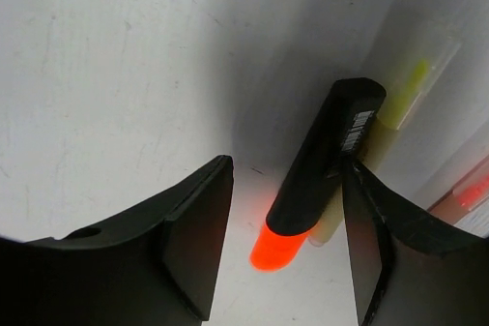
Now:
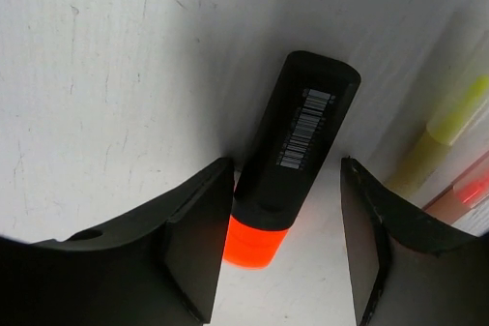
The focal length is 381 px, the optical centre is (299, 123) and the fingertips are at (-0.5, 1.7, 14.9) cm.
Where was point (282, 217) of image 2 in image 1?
[304, 222]
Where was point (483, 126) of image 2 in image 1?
[480, 135]
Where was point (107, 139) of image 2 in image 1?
[143, 139]
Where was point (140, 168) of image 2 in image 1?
[169, 167]
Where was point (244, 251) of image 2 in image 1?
[264, 255]
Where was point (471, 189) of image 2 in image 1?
[469, 193]
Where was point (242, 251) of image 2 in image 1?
[262, 255]
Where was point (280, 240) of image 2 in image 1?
[300, 244]
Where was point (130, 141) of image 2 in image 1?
[163, 142]
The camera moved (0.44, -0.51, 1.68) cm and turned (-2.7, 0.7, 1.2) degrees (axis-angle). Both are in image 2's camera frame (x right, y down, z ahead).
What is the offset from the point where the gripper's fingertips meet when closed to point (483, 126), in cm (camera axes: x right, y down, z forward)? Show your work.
Match in image 1: (480, 135)
Lens distortion: small
Without the rotation = (480, 135) rotated by (2.7, -0.7, -1.2) degrees = (474, 113)
Parallax in y = 113 - 126 = -13 px
Pixels from centre = 113 - 123 = -10 px
Depth = (focal length * move down - pixels from centre * move ahead) / parallax = (381 * (-0.51) - (-10) * 1.68) / (-13) = (-194.31 - (-16.8)) / (-13) = -177.51 / (-13) = 13.7 cm
Right of the camera = (x - centre x) * depth / focal length = (483 - 299) * 13.7 / 381 = 6.6 cm
Down from the camera = (y - centre y) * depth / focal length = (126 - 123) * 13.7 / 381 = 0.1 cm
From the fingertips = (right, down, depth) - fingertips = (6.6, 0.1, 13.7) - (-0.5, 1.7, 14.9) = (7.1, -1.6, -1.2) cm
Would the fingertips close on that exact spot? no
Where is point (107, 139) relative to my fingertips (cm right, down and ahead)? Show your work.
Match in image 1: (143, 139)
Lens distortion: small
Without the rotation = (143, 139) rotated by (2.7, -0.7, -1.2) degrees = (138, 124)
Parallax in x = 138 - 107 = 31 px
Pixels from centre = 138 - 299 = -161 px
Depth = (focal length * move right - pixels from centre * move ahead) / parallax = (381 * 0.44 - (-161) * 1.68) / 31 = (167.64 - (-270.48)) / 31 = 438.12 / 31 = 14.1 cm
Right of the camera = (x - centre x) * depth / focal length = (107 - 299) * 14.1 / 381 = -7.1 cm
Down from the camera = (y - centre y) * depth / focal length = (139 - 123) * 14.1 / 381 = 0.6 cm
From the fingertips = (right, down, depth) - fingertips = (-7.1, 0.6, 14.1) - (-0.5, 1.7, 14.9) = (-6.6, -1.1, -0.8) cm
Would the fingertips close on that exact spot? no
